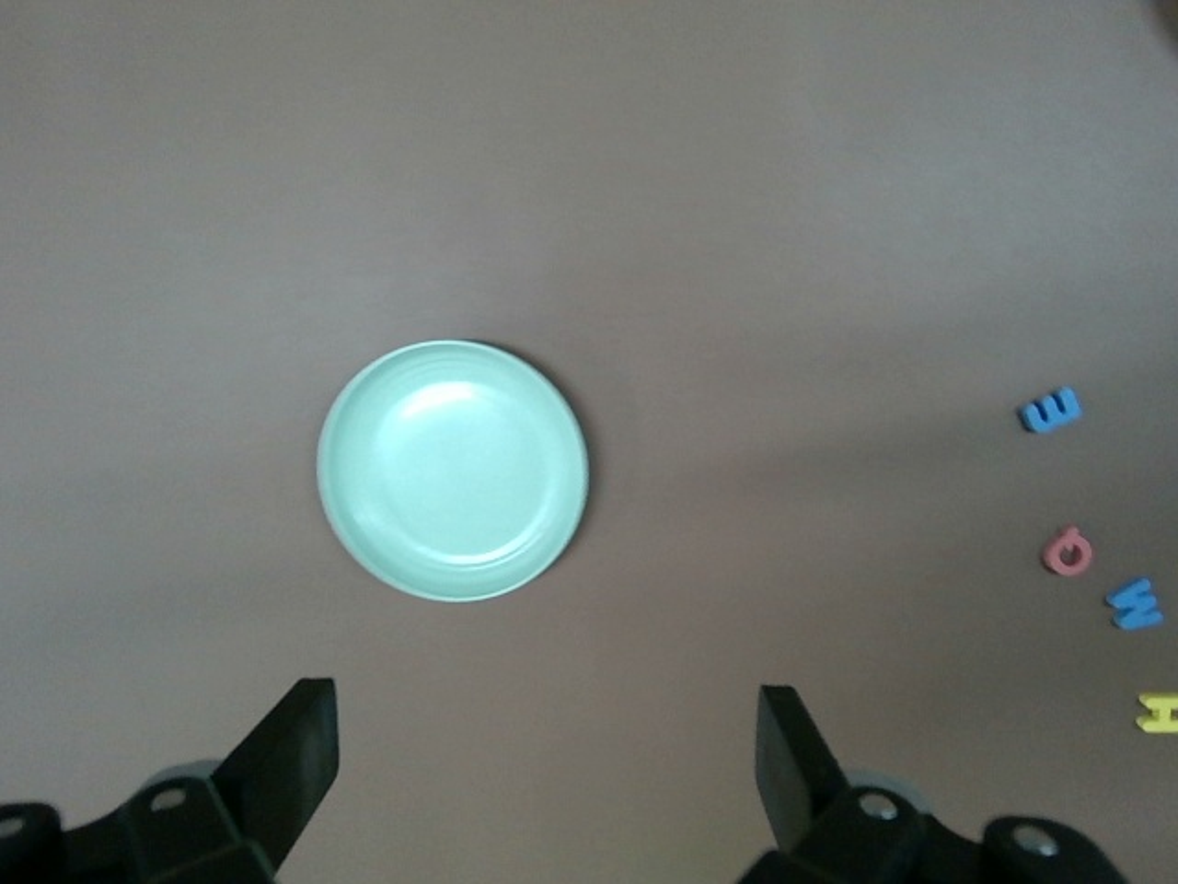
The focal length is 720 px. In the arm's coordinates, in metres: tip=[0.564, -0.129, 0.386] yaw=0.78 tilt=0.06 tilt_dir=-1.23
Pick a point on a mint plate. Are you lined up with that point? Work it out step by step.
Mint plate: pixel (453, 470)
Spot straight below the gripper: (595, 456)
Error right in the picture ≈ -0.110 m
Error up in the picture ≈ -0.008 m
Picture right, in the arm's axes = (cos(yaw), sin(yaw)) = (cos(0.78), sin(0.78)) = (0.711, 0.703)
Picture up, in the arm's axes = (-sin(yaw), cos(yaw)) = (-0.703, 0.711)
Move = error right × picture right + error up × picture up = -0.110 × (0.711, 0.703) + (-0.008) × (-0.703, 0.711) = (-0.073, -0.083) m
Goal = tip + move = (0.564, -0.129) + (-0.073, -0.083) = (0.491, -0.212) m
Distance to move = √((-0.073)² + (-0.083)²) = 0.111 m
Lined up (within 0.02 m)? 0.111 ≥ 0.02, so no
